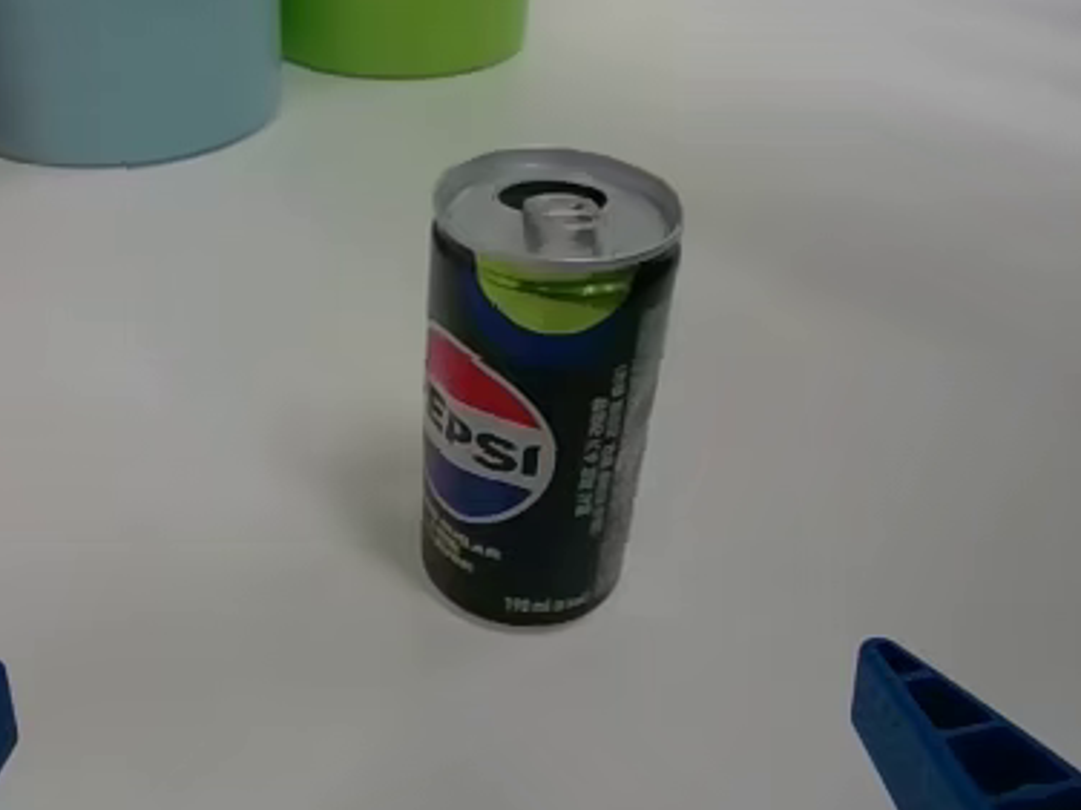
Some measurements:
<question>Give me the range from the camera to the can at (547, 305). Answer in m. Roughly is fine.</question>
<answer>0.22</answer>
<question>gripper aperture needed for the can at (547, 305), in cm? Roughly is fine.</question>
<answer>5</answer>
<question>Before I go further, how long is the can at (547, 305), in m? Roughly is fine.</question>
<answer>0.11</answer>
